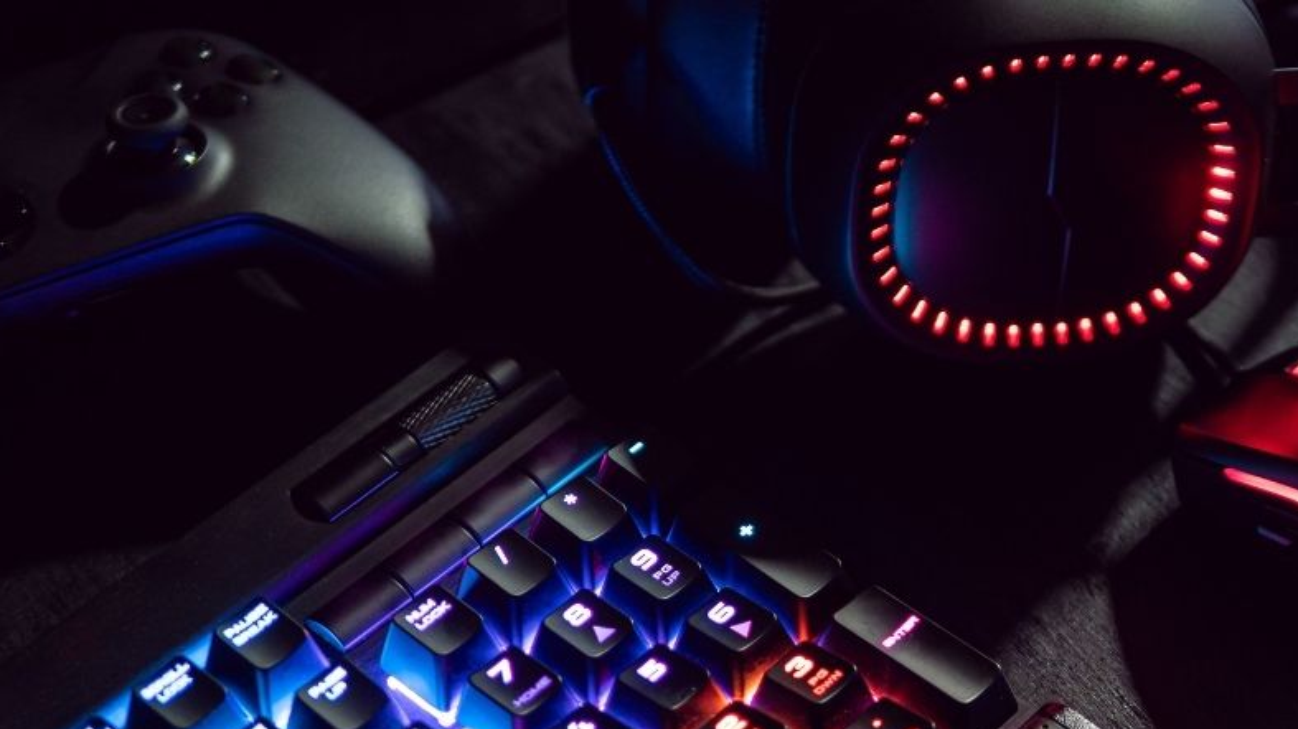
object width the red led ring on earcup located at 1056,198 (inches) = 2.8
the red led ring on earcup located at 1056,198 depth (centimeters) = 39.3
